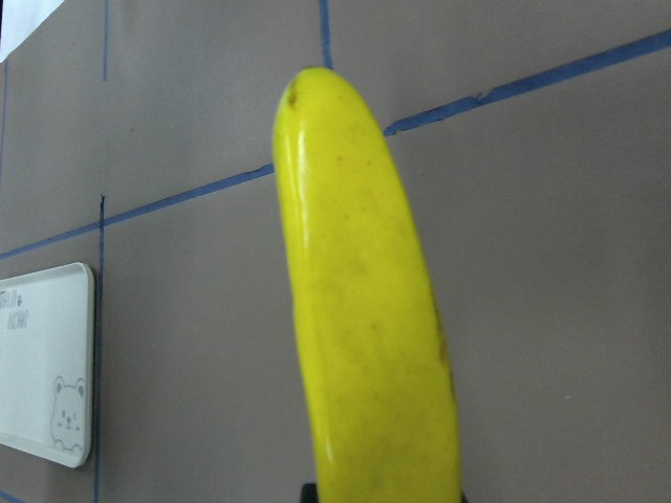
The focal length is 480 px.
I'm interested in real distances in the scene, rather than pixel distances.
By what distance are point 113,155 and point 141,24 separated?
0.175m

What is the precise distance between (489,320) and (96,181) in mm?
578

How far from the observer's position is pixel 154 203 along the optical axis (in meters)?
0.579

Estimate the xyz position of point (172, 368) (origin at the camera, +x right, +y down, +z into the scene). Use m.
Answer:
(-0.180, 0.130, 0.531)

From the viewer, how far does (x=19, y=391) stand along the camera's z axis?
77.4cm

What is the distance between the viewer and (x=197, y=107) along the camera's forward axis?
54.1 cm

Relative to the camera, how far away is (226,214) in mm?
495

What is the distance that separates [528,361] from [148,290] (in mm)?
436

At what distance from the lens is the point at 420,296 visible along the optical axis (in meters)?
0.129

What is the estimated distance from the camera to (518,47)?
0.323 metres

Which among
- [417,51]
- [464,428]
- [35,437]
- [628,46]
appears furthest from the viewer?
[35,437]

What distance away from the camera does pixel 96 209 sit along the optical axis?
668mm

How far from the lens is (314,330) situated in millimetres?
125

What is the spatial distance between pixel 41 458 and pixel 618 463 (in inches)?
29.87

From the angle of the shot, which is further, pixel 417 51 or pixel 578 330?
pixel 417 51

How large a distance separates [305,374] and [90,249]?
2.082ft

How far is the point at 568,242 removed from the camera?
11.58 inches

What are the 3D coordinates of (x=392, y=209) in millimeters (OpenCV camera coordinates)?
(15, -11, 134)

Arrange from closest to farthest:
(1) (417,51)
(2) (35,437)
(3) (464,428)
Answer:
(3) (464,428) → (1) (417,51) → (2) (35,437)

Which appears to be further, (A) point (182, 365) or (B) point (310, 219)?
(A) point (182, 365)

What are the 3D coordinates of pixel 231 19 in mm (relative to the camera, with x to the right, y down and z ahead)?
(-112, -246, 516)

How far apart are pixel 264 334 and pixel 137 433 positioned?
0.241m

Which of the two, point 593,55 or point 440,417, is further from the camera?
point 593,55
